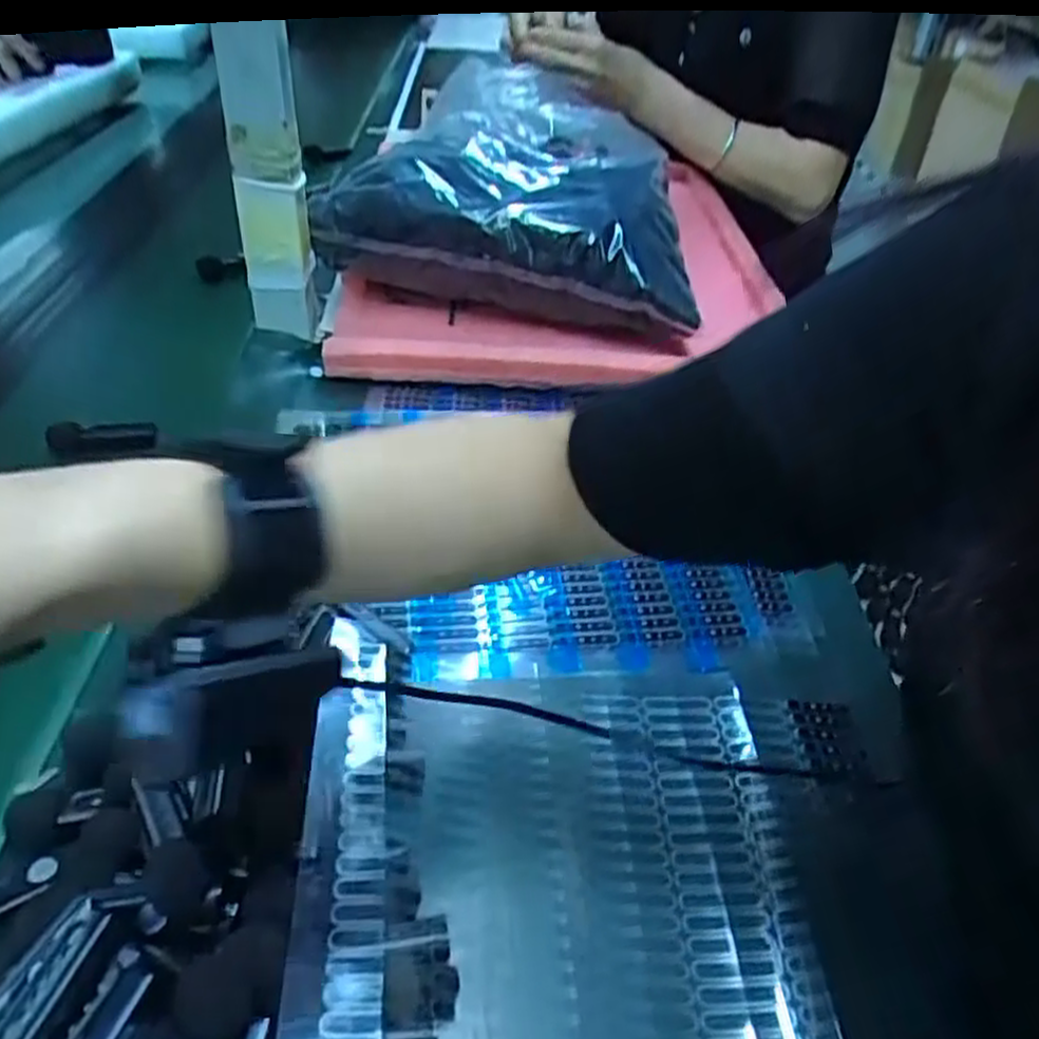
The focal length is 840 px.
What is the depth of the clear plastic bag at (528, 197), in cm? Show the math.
Edges: (310, 202), (690, 280)
Real size ≈ 32.8 cm
Apparent size = √((690 − 310)² + (280 − 202)²) = 388 px
Distance from the camera = focal length × real size ÷ apparent size = 840 × 32.8 ÷ 388 = 71.0 cm
